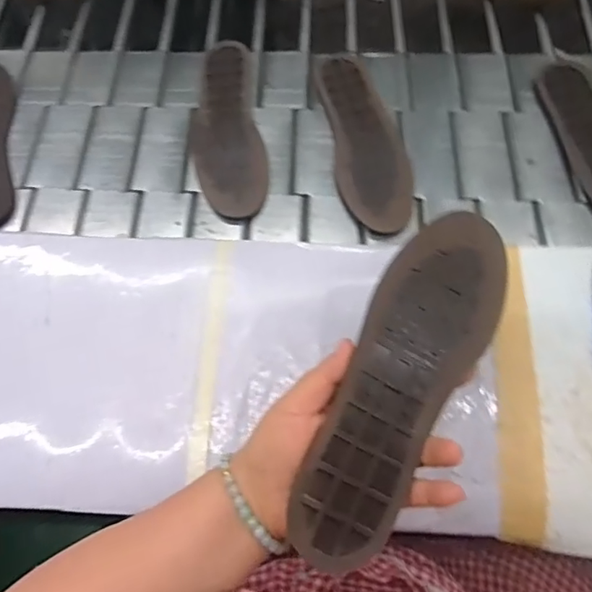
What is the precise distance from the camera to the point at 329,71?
2.080 ft

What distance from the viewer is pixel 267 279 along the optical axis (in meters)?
0.49

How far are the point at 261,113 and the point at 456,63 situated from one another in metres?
0.26

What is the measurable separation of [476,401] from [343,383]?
16.7cm

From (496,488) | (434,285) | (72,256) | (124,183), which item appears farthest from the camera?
(124,183)

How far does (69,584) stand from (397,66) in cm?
64.1

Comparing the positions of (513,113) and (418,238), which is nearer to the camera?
(418,238)

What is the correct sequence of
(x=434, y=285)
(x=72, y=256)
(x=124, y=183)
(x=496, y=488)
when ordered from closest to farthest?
(x=434, y=285), (x=496, y=488), (x=72, y=256), (x=124, y=183)

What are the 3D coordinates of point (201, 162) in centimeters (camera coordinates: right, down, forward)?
(-11.0, -15.6, 57.8)

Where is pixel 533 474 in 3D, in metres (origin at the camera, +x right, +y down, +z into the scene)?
(0.186, 0.138, 0.438)

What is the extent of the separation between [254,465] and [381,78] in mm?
519

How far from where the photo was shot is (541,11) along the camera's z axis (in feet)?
2.28

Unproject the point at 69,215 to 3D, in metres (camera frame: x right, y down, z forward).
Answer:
(-0.260, -0.093, 0.566)

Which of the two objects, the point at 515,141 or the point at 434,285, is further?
the point at 515,141

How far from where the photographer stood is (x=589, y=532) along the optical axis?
0.43m

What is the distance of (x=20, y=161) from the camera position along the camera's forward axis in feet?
1.94

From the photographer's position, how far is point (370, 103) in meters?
0.61

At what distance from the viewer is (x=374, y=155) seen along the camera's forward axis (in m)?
0.59

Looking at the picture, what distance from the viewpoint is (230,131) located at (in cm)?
59.5

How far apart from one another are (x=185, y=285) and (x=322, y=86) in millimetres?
317

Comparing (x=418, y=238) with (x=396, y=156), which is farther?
(x=396, y=156)

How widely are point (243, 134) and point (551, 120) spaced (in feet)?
1.20

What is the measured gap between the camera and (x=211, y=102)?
24.37 inches
